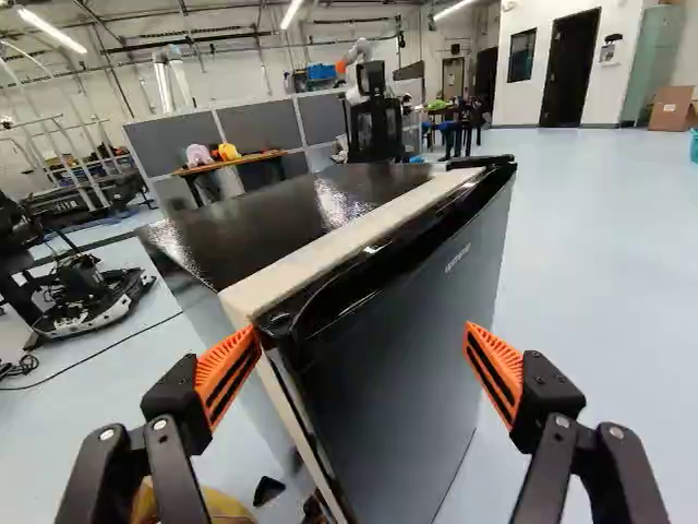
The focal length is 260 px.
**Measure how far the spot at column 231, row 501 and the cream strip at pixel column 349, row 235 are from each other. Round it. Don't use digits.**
eighty-three centimetres

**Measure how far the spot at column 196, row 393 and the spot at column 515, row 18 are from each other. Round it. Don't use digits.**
eight hundred thirty-seven centimetres

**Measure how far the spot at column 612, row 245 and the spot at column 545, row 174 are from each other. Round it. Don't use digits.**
one hundred seventy-eight centimetres

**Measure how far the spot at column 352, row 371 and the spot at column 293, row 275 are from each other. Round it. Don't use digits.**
nine centimetres

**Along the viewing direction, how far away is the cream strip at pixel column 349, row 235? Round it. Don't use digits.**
twenty-four centimetres

